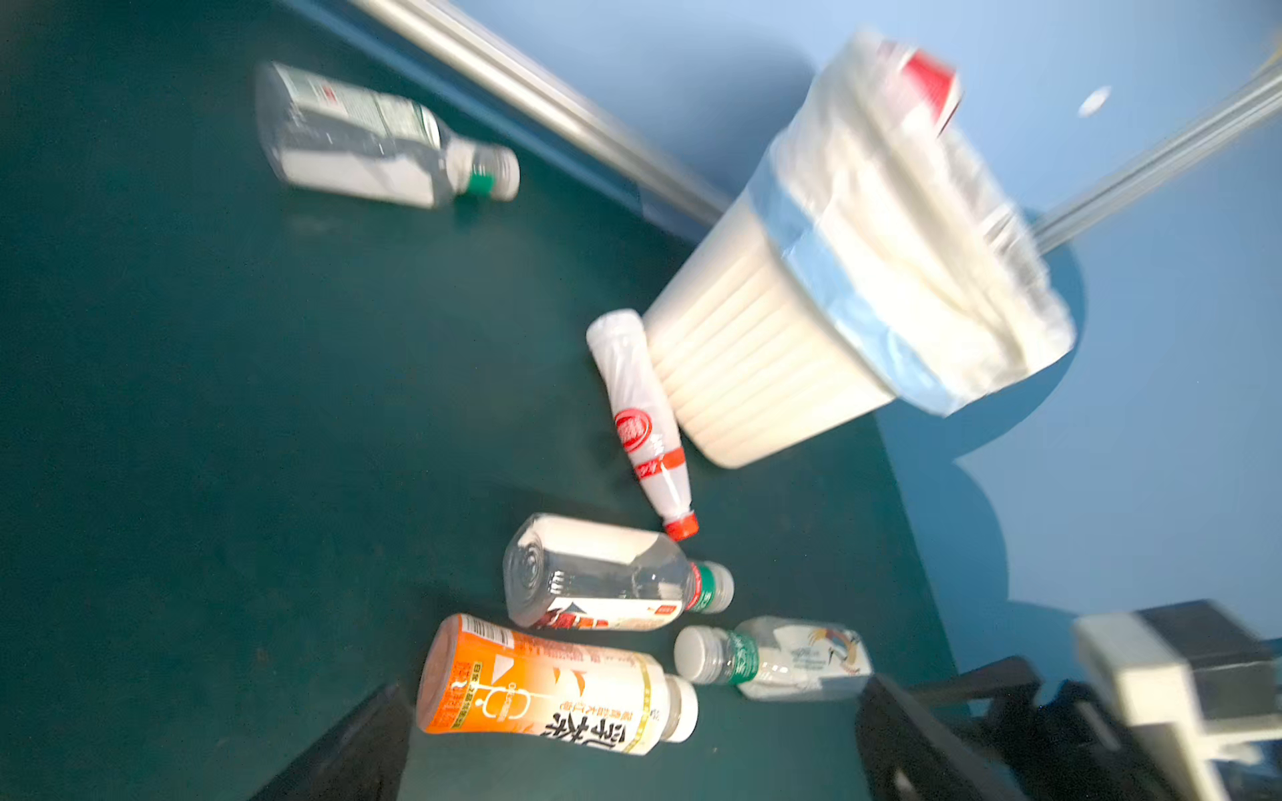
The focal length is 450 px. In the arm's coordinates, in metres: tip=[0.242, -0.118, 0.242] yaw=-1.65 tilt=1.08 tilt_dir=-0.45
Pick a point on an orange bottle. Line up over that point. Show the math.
Orange bottle: at (555, 683)
Going straight down, the gripper lands at: (405, 697)
Gap right in the picture ~ 0.070 m
Gap up in the picture ~ 0.007 m
Picture right, in the arm's axes = (cos(yaw), sin(yaw)) = (cos(-1.65), sin(-1.65)) = (-0.079, -0.997)
Picture up, in the arm's axes = (-sin(yaw), cos(yaw)) = (0.997, -0.079)
Move = gap right * picture right + gap up * picture up = 0.070 * (-0.079, -0.997) + 0.007 * (0.997, -0.079) = (0.001, -0.070) m
Goal = tip + move = (0.242, -0.118) + (0.001, -0.070) = (0.243, -0.188) m
Length of the move = sqrt(0.001**2 + (-0.070)**2) = 0.070 m
Lined up already (within 0.02 m)? 0.070 >= 0.02, so no
